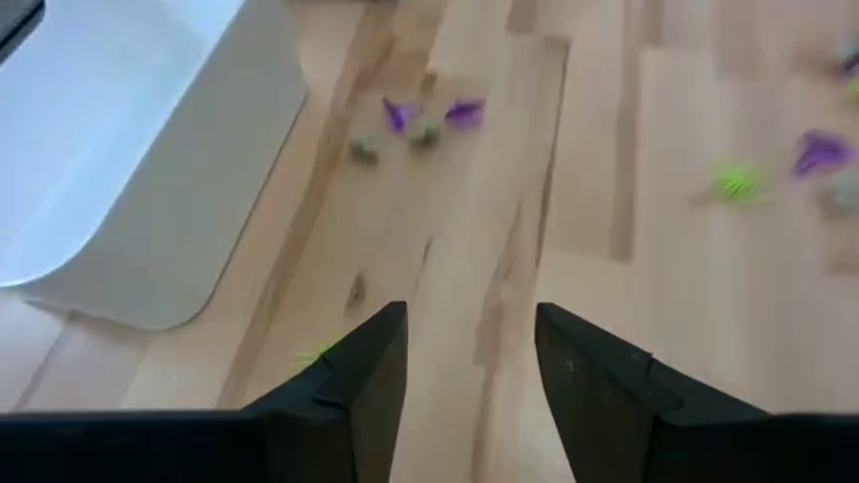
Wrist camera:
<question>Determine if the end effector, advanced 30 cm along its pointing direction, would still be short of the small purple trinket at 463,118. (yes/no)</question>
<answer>No</answer>
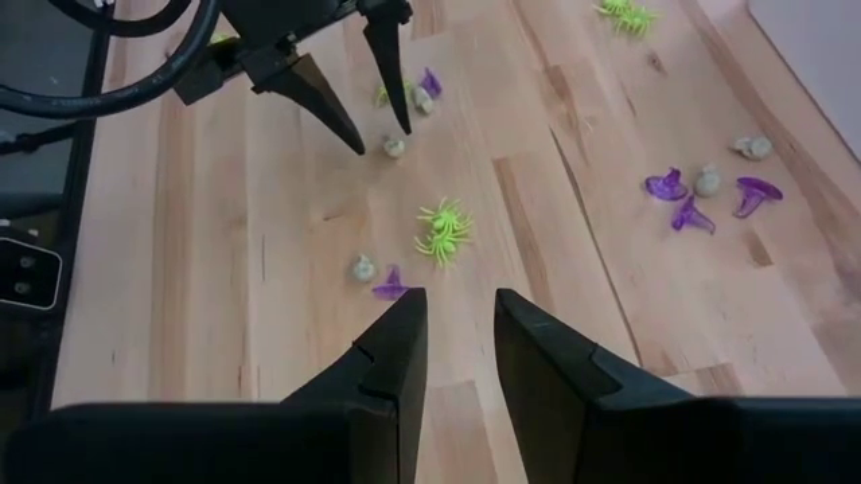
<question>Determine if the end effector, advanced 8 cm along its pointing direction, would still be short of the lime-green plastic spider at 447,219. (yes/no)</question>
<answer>Yes</answer>
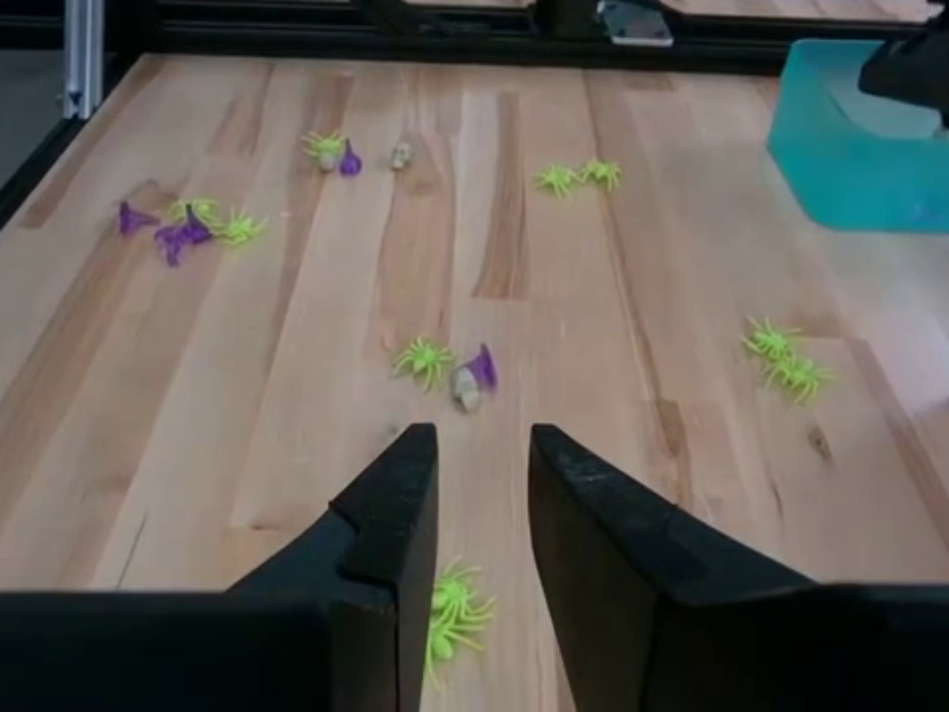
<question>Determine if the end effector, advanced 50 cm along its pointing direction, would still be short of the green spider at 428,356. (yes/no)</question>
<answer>No</answer>
